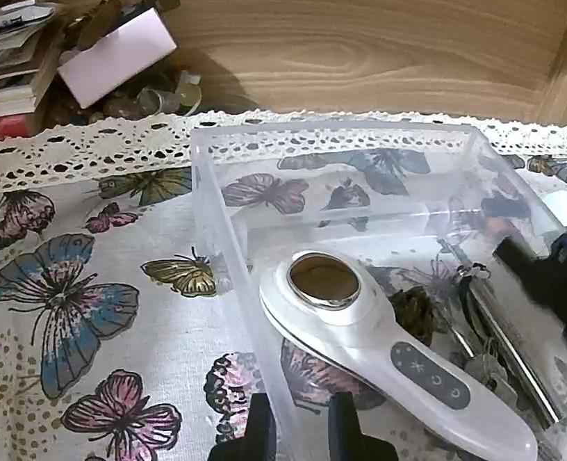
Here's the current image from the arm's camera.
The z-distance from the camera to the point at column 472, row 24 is 36.7 cm.
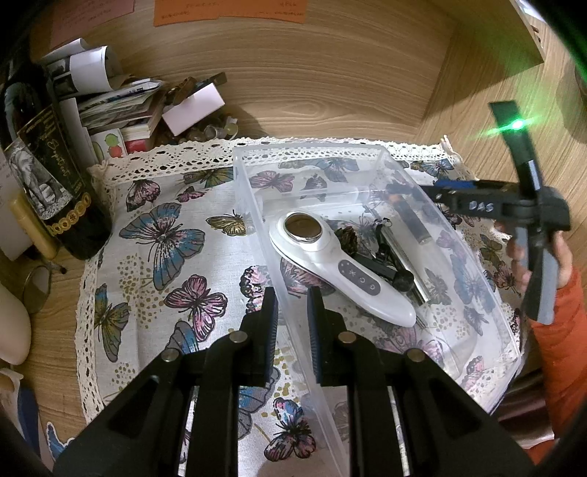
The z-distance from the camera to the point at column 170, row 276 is 17.2 cm.
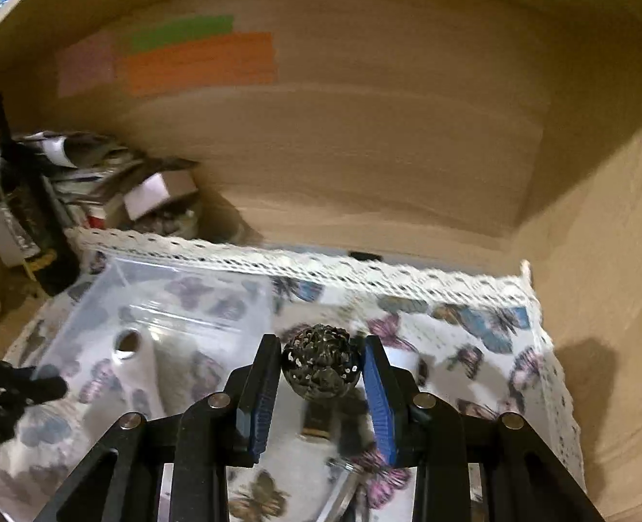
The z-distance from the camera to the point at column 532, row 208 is 29.3 cm.
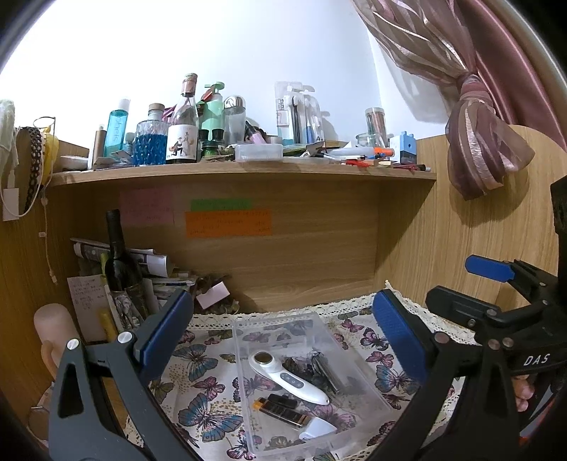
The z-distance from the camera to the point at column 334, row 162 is 32.6 cm.
